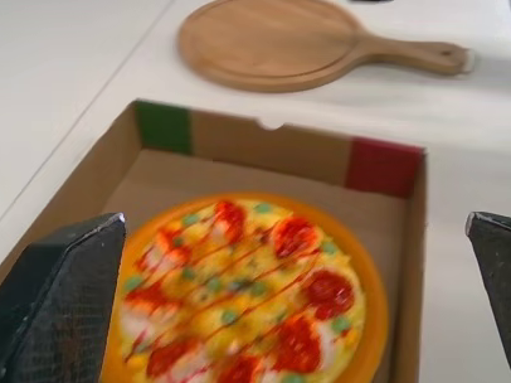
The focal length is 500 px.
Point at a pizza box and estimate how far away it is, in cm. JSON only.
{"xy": [165, 155], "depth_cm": 39.2}
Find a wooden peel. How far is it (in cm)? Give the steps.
Pixel: (254, 42)
Edge pixels: (179, 42), (434, 42)
Size in pixels = 434 - 179 = 255 px
Actual size ≈ 25.7 cm
Distance = focal length * actual size / size in pixels = 500 * 25.7 / 255 = 50.4 cm
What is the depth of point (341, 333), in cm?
26.5
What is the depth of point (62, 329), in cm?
6.8
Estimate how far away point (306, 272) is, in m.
0.291
